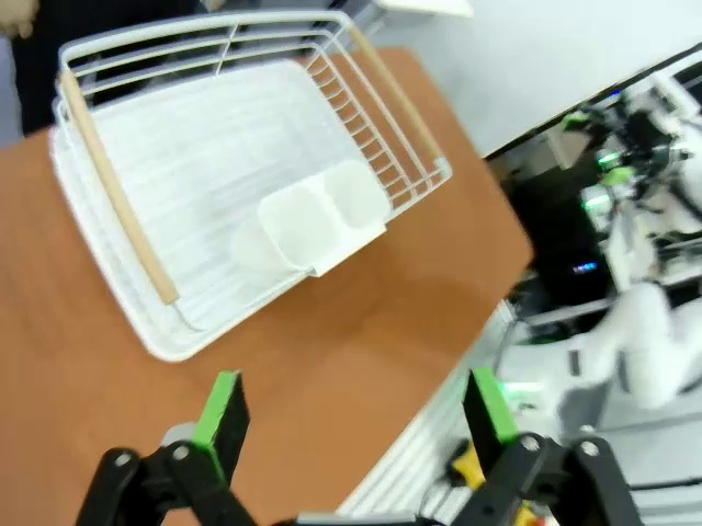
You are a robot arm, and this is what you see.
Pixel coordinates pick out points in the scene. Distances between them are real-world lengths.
Input: Between the spot at pixel (478, 253) and the spot at pixel (368, 157), what's the distance? Reply in plain English.
Output: My estimate is 11.6 in.
Input: What's the camera's distance to the spot at pixel (368, 157)? Reply in plain English.
Output: Its depth is about 25.4 in.
Input: How far from the spot at pixel (452, 136) is the spot at pixel (543, 189)? Reply in plain English.
Output: approx 46.6 in
Input: Which of the spot at pixel (452, 136) and the spot at pixel (582, 163) is at the greater distance from the camera? Reply in plain English.
Output: It's the spot at pixel (582, 163).
Input: Give the 3D distance separating the spot at pixel (433, 425) and the spot at pixel (582, 163). Reply in plain English.
Output: Somewhere around 64.5 in.
Input: Along the viewing direction, how far away is the spot at pixel (543, 189)? Reply in plain English.
Output: I'd estimate 69.4 in.
